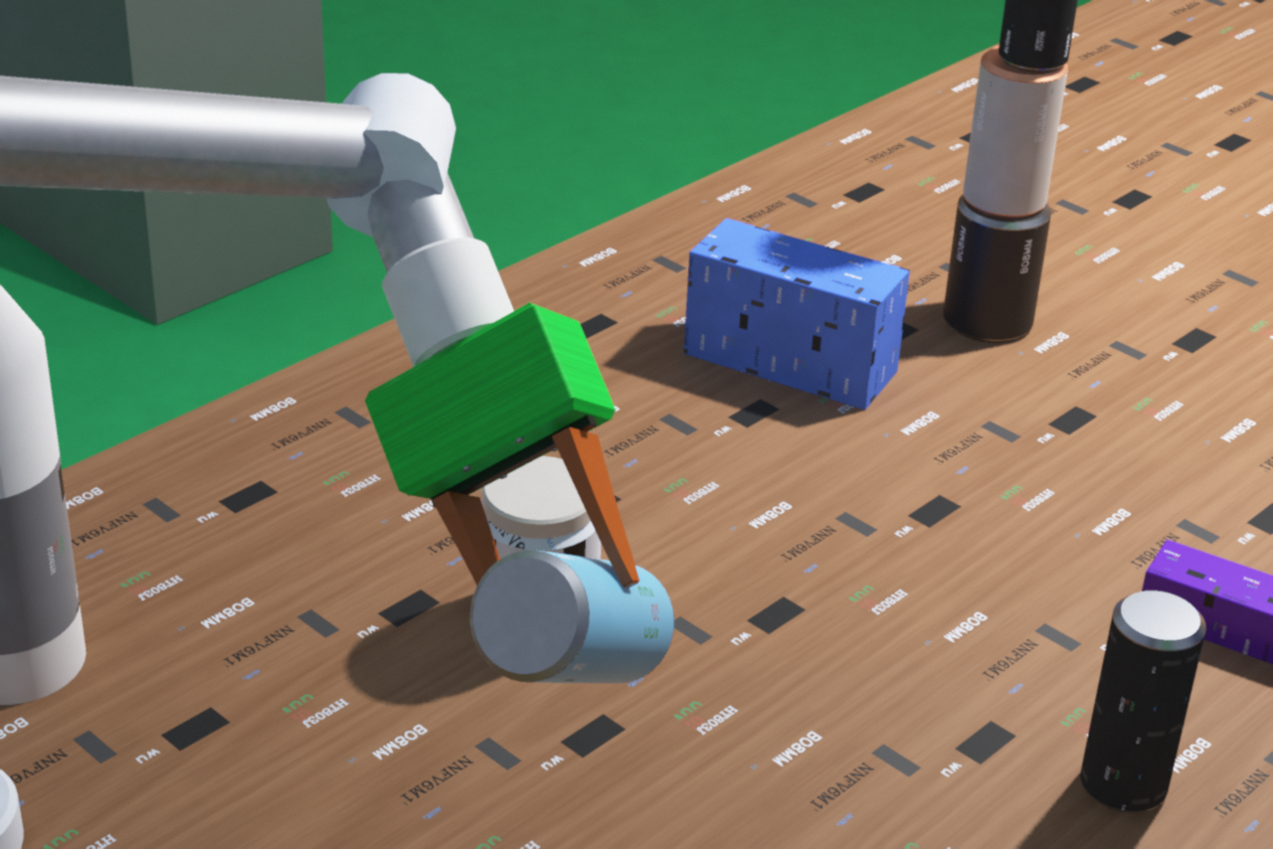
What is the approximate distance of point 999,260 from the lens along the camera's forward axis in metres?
1.71

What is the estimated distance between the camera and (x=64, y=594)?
133.7 centimetres

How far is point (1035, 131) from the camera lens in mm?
1655

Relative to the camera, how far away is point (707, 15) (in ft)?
12.99

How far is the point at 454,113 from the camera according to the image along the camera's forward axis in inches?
140.95

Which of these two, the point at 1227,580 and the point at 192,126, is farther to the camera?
the point at 1227,580

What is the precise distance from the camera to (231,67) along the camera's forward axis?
9.493 feet

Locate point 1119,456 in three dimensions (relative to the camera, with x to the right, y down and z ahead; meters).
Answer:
(0.361, 0.024, 1.624)

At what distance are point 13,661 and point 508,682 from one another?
0.31 meters

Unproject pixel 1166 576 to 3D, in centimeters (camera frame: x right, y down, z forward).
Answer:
(35.1, 10.1, 144.0)

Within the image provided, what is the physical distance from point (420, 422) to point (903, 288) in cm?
60.4

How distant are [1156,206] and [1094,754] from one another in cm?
79.9

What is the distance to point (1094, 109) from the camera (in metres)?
2.13

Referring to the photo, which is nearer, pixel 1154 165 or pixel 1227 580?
pixel 1227 580

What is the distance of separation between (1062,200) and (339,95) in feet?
6.25

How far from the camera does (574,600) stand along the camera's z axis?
1.07m

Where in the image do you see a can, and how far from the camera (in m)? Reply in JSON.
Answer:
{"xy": [995, 273], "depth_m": 1.715}

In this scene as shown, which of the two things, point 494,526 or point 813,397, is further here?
point 813,397
